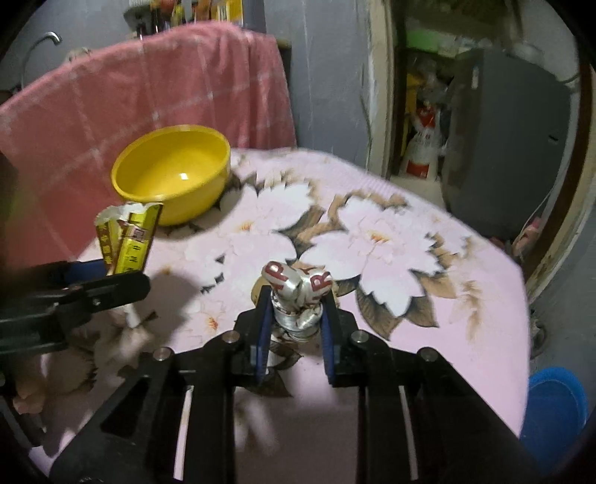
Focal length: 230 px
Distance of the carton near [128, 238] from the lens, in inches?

4.4 inches

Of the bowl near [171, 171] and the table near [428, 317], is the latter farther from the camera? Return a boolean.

False

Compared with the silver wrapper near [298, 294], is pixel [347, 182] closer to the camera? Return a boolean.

False

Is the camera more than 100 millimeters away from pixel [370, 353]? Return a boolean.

False

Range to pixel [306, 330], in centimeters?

10.7 centimeters

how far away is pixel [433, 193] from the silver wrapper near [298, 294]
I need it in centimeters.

136.3 centimeters

